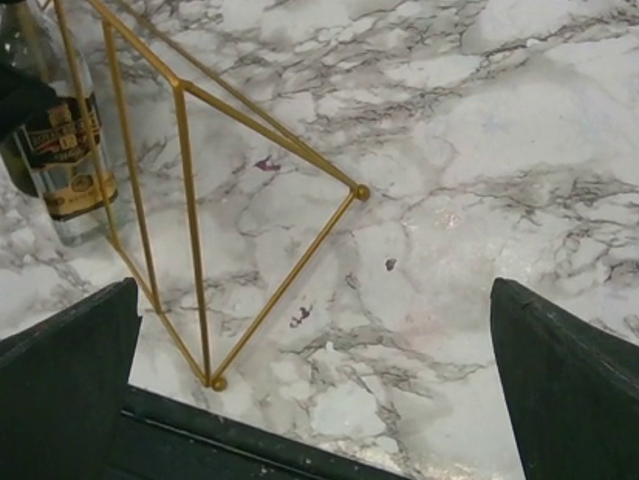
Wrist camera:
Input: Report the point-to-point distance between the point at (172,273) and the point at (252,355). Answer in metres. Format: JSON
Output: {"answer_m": 0.117}
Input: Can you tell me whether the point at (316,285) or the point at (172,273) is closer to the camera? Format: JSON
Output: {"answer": "point at (316,285)"}
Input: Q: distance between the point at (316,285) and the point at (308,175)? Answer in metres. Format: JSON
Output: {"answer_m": 0.091}
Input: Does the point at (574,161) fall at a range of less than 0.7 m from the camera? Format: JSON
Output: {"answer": true}
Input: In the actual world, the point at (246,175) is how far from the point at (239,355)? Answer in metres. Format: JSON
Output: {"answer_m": 0.152}
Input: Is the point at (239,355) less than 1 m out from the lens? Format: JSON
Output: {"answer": true}
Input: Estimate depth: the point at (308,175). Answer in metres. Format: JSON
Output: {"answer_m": 0.494}
